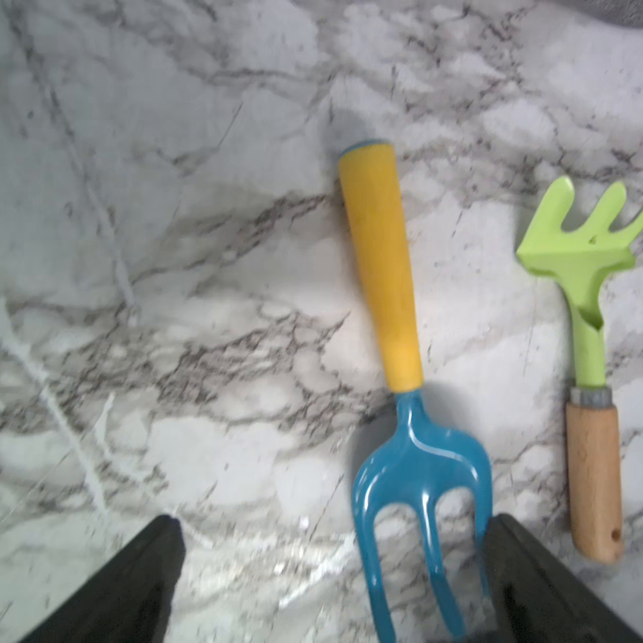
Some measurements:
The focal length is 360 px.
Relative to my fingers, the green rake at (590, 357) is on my right.
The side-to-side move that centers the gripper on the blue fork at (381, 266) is two centimetres to the right.
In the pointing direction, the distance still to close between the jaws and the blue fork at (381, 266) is eight centimetres.
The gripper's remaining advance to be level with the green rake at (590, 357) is ten centimetres.
